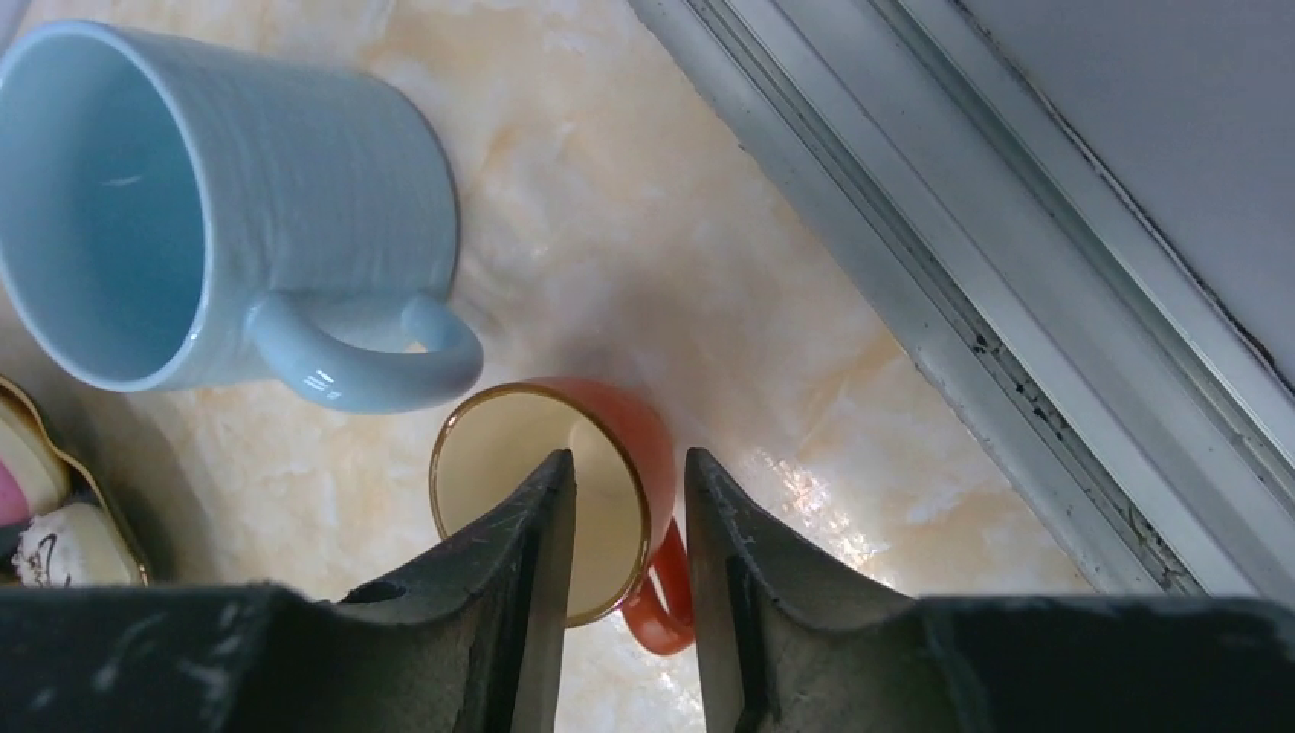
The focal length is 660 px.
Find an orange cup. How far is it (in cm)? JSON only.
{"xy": [527, 419], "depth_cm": 16.4}
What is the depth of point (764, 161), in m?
0.187
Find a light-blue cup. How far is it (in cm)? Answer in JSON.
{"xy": [231, 217], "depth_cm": 15.3}
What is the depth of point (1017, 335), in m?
0.175
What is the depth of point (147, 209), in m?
0.210
